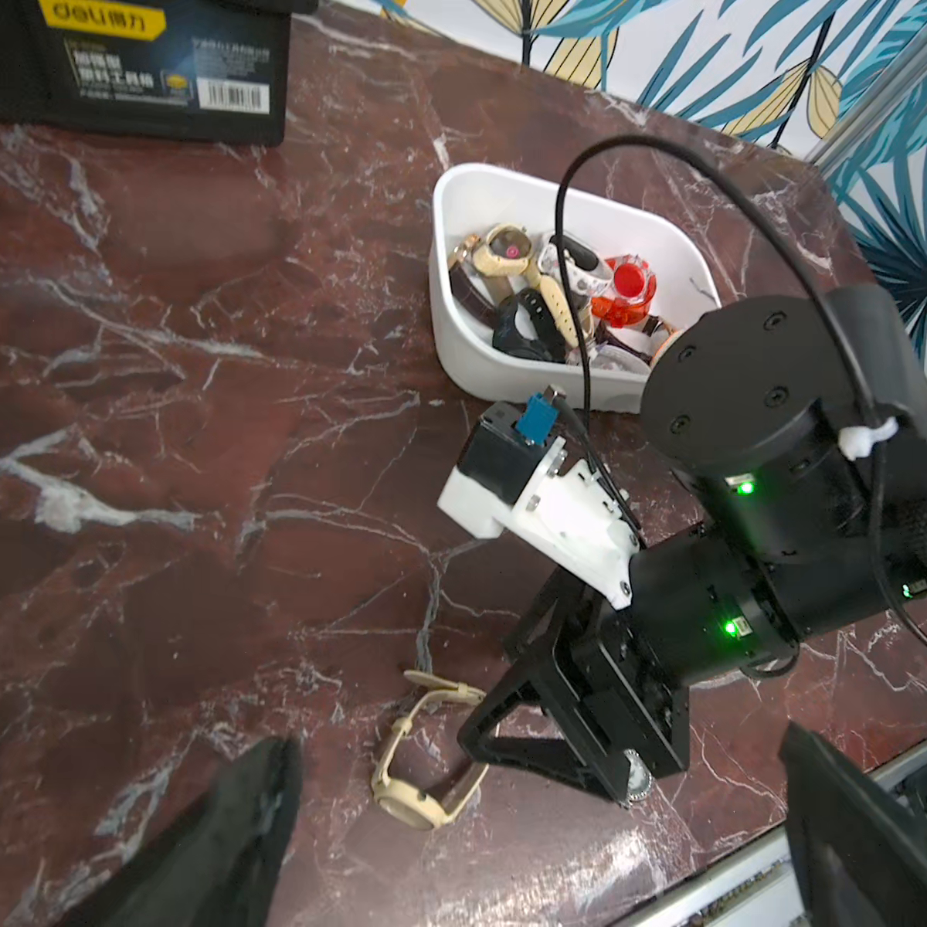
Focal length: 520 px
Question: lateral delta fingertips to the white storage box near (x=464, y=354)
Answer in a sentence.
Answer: With respect to the gripper tips, the lateral displacement of the white storage box near (x=464, y=354) is 4.8 cm to the left.

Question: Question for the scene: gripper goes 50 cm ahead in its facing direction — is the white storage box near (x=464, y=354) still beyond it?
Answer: no

